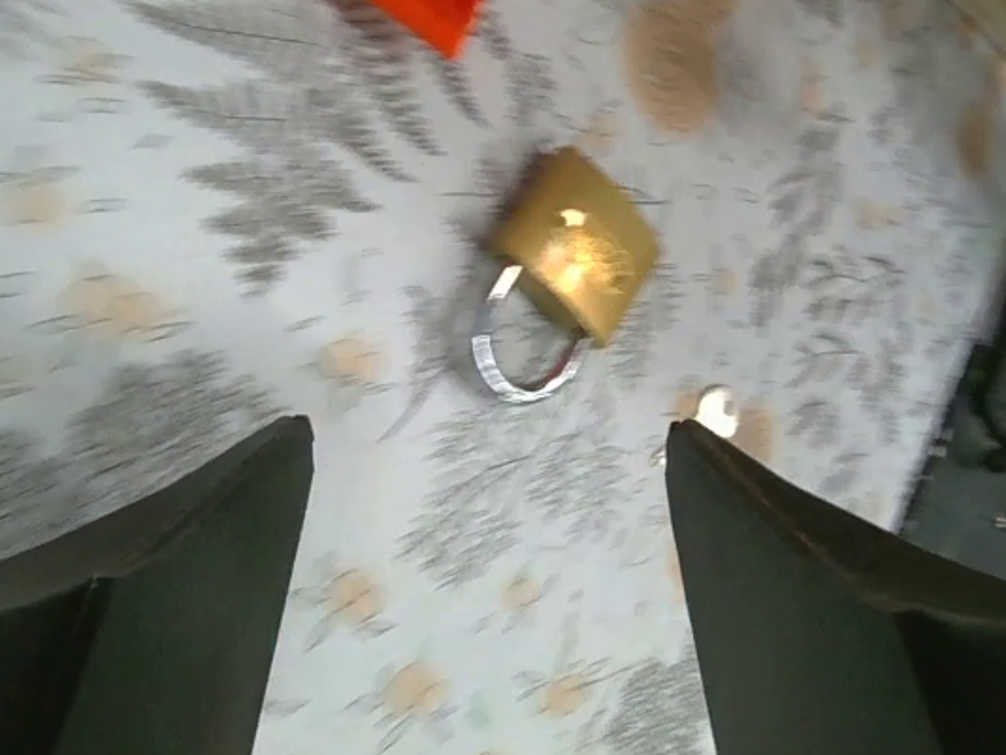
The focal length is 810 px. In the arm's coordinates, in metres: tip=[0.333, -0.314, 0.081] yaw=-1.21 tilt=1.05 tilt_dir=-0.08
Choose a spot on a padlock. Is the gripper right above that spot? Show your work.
Padlock: at (577, 238)
Where the gripper would land: (325, 410)
Offset right in the picture ≈ 0.068 m
Offset up in the picture ≈ 0.048 m
Picture right, in the arm's axes = (cos(yaw), sin(yaw)) = (cos(-1.21), sin(-1.21)) = (0.353, -0.936)
Picture up, in the arm's axes = (-sin(yaw), cos(yaw)) = (0.936, 0.353)
Move = offset right × picture right + offset up × picture up = 0.068 × (0.353, -0.936) + 0.048 × (0.936, 0.353) = (0.069, -0.047) m
Goal = tip + move = (0.333, -0.314) + (0.069, -0.047) = (0.402, -0.361) m
Distance to move = √(0.069² + (-0.047)²) = 0.083 m
Lined up (within 0.02 m)? 0.083 ≥ 0.02, so no
